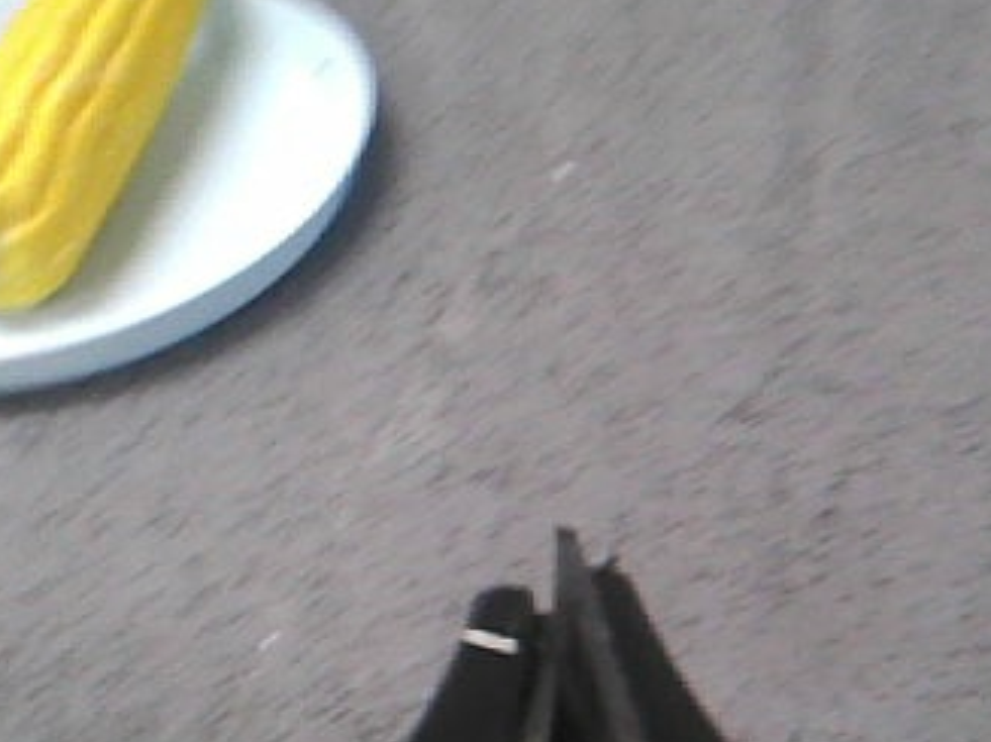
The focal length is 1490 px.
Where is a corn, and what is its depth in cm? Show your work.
Position in the image: (19, 174)
Endpoints: (1, 37), (154, 122)
Size in pixels = √((154 - 1)² + (122 - 37)²) = 175 px
True size ≈ 4.6 cm
Depth = focal length · true size / size in pixels = 1490 · 4.6 / 175 = 39.2 cm
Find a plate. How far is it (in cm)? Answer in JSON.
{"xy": [243, 180], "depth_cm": 43.8}
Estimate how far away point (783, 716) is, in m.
0.294
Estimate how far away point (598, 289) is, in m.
0.393
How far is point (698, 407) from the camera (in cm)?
35.8
